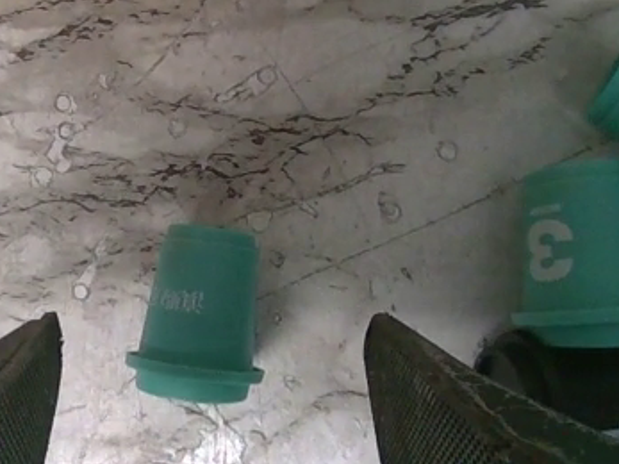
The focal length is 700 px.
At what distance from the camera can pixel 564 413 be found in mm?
169

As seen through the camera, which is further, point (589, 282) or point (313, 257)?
point (313, 257)

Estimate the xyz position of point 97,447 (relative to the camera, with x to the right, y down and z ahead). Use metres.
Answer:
(-0.064, 0.065, 0.204)

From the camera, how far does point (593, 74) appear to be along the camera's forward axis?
19.7 cm

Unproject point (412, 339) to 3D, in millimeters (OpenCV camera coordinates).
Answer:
(18, 19, 128)

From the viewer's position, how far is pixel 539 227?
0.18m

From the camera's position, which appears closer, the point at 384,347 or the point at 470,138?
the point at 384,347

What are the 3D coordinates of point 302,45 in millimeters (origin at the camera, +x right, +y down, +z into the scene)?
(-2, -51, 197)

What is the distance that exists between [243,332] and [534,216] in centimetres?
7.8

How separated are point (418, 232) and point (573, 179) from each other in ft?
0.14

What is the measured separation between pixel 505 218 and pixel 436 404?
0.11m

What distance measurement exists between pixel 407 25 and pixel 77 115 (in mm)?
96

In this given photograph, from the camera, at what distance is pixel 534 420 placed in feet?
0.30

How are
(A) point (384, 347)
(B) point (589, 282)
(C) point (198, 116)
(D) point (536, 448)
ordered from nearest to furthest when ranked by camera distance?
(D) point (536, 448), (A) point (384, 347), (B) point (589, 282), (C) point (198, 116)

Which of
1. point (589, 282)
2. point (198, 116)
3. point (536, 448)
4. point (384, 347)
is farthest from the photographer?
point (198, 116)

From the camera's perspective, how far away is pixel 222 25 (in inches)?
7.73

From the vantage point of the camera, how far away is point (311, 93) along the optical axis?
0.20 metres

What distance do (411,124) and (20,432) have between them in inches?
5.13

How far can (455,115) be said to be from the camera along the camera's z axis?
19.8 cm

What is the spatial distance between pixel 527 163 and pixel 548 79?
2.3cm

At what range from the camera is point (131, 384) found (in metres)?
0.20

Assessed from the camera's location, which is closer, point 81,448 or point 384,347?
point 384,347

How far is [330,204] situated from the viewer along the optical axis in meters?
0.20
